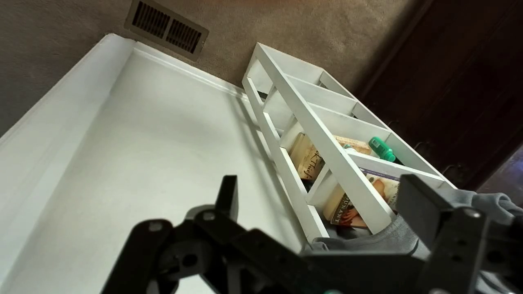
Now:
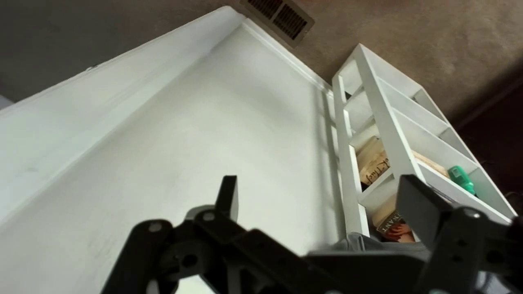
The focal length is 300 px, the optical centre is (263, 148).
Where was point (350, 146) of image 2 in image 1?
[281, 148]
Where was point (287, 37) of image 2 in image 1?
[186, 52]
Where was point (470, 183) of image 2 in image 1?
[389, 150]
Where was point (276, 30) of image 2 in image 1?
[171, 48]
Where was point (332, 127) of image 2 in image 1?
[258, 131]
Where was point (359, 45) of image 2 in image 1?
[258, 44]
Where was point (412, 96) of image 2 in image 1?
[318, 80]
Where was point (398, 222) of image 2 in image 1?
[346, 209]
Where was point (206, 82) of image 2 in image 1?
[117, 131]
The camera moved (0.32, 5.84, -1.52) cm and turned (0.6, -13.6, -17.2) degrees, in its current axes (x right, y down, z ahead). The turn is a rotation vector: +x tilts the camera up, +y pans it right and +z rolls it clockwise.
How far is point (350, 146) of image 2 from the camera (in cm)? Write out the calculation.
Match in image 1: (281, 148)
Lens distortion: small
Without the rotation = (281, 148) rotated by (-0.6, 13.6, 17.2) degrees = (352, 168)
Parallax in y = 168 - 146 = 22 px
Pixels from centre = 168 - 148 = 20 px
Depth = (focal length × move down - pixels from centre × move ahead) / parallax = (300 × 5.84 - 20 × (-1.52)) / 22 = (1752 - (-30.4)) / 22 = 1782.4 / 22 = 81.0 cm
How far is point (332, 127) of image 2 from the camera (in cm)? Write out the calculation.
Match in image 1: (258, 131)
Lens distortion: small
Without the rotation = (258, 131) rotated by (-0.6, 13.6, 17.2) degrees = (334, 144)
Parallax in y = 144 - 127 = 17 px
Pixels from centre = 144 - 148 = -4 px
Depth = (focal length × move down - pixels from centre × move ahead) / parallax = (300 × 5.84 - (-4) × (-1.52)) / 17 = (1752 - 6.08) / 17 = 1745.92 / 17 = 102.7 cm
